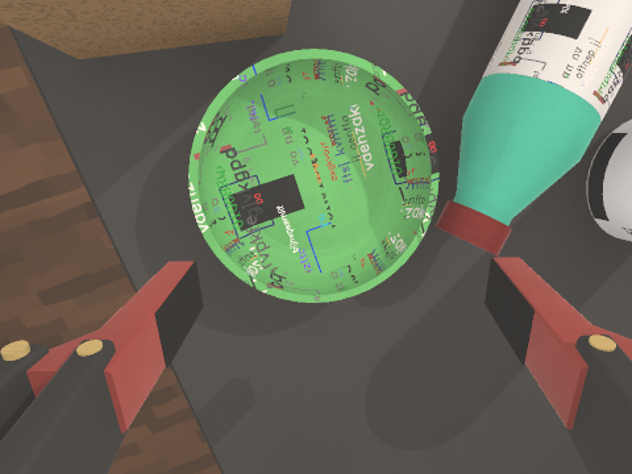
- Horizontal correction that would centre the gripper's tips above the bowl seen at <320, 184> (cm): 2.7
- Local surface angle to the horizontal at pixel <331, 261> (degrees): 35
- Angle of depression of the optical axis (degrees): 76
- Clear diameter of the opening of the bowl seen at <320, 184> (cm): 9.5
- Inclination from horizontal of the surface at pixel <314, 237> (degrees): 0
